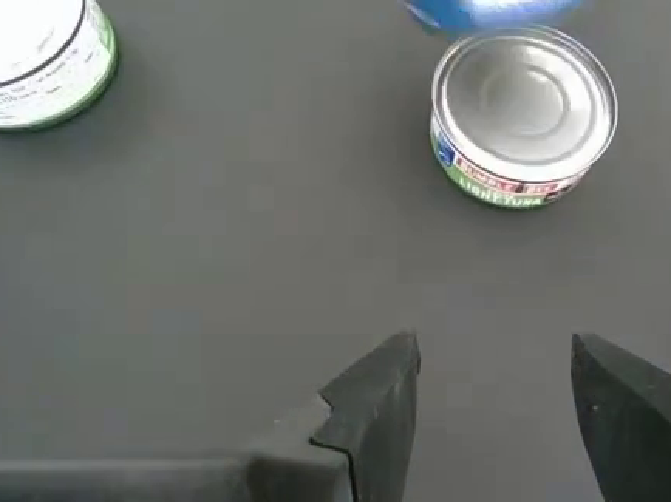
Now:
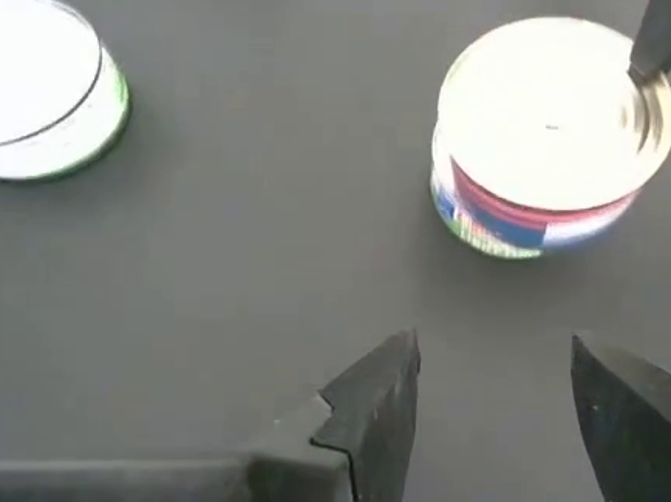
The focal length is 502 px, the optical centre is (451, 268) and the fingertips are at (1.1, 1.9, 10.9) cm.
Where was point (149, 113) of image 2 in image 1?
[138, 60]
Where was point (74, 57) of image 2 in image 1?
[54, 0]
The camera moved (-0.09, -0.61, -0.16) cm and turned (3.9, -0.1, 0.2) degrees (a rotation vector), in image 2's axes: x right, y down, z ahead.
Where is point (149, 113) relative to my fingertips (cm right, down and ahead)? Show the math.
Match in image 1: (138, 60)
Lens distortion: small, but there's too little parallax to triangulate reliably
Estimated depth ≈ 25.5 cm
Right of the camera ≈ -15.6 cm
Down from the camera ≈ -8.0 cm
Offset = (right, down, depth) − fingertips = (-15.6, -8.0, 25.5) − (1.1, 1.9, 10.9) = (-16.7, -9.9, 14.6) cm
Between the fingers? no
